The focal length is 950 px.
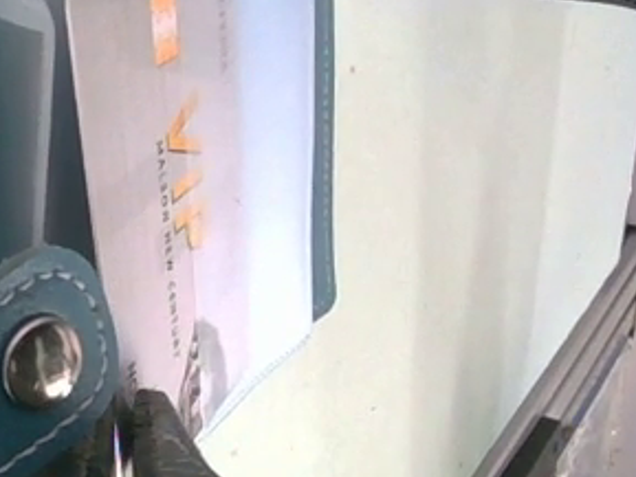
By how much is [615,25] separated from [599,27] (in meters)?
0.032

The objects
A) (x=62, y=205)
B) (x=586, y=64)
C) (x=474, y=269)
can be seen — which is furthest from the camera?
(x=586, y=64)

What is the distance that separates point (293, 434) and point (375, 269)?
0.186ft

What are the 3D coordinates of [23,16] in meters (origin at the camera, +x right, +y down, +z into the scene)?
(-0.036, -0.027, 0.113)

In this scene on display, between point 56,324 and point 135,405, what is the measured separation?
0.038m

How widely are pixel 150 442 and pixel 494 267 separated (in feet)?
0.952

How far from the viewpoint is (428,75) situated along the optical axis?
0.287 meters

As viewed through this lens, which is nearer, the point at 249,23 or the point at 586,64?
the point at 249,23

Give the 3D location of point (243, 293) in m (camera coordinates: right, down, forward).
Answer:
(-0.015, 0.011, 0.180)

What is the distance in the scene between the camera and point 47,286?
0.097 meters

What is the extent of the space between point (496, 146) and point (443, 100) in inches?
2.50

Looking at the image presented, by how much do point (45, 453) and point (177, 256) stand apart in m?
0.058

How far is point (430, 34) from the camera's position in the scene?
283 millimetres

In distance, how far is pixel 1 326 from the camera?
9.2 cm

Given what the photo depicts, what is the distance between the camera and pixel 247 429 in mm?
232

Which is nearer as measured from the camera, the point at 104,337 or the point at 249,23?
the point at 104,337

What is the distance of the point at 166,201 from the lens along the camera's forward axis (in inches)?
5.85

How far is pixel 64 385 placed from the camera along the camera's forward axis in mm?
101

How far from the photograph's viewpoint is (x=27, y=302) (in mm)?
94

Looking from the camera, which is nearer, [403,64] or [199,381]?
[199,381]

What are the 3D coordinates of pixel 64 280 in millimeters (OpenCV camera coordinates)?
(-27, 4, 100)

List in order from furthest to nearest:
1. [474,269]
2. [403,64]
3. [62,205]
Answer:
[474,269] → [403,64] → [62,205]

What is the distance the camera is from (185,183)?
153 mm
